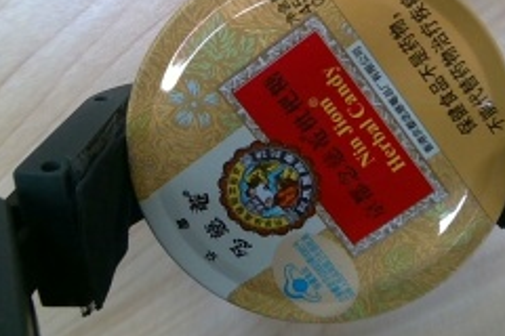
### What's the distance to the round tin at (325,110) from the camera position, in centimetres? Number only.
6.9

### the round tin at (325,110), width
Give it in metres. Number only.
0.060

